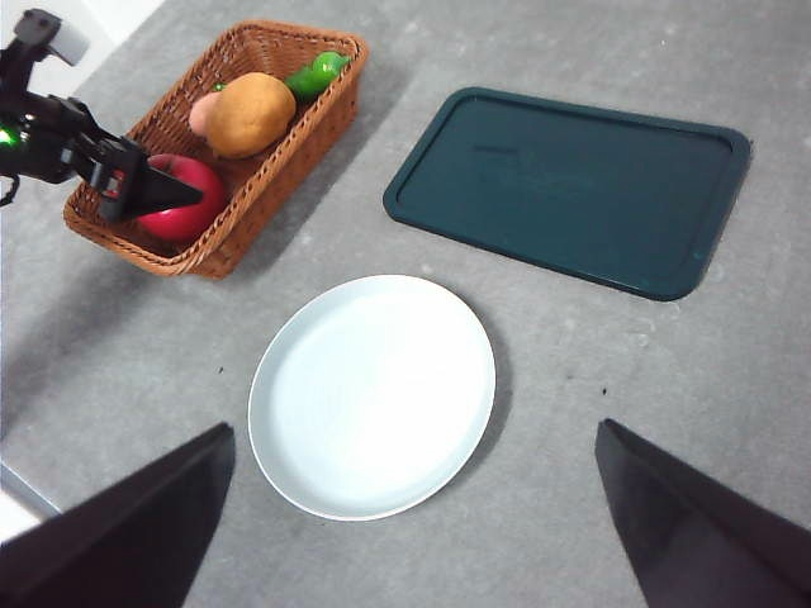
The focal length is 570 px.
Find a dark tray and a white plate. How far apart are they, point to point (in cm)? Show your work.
Dark tray: pixel (610, 196), depth: about 45.1 cm
White plate: pixel (373, 389), depth: about 42.1 cm
Gap across the image: about 23.6 cm
Depth gap = 45.1 - 42.1 = 3.0 cm
Distance = sqrt(gap across the image^2 + depth gap^2) = sqrt(23.6^2 + 3.0^2) = 23.8 cm
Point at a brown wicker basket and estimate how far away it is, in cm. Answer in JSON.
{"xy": [271, 47], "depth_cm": 61.1}
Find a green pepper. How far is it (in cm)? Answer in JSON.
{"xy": [308, 82], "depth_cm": 55.0}
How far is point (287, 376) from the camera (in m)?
0.45
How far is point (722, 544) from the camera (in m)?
0.08
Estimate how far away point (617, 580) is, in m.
0.33
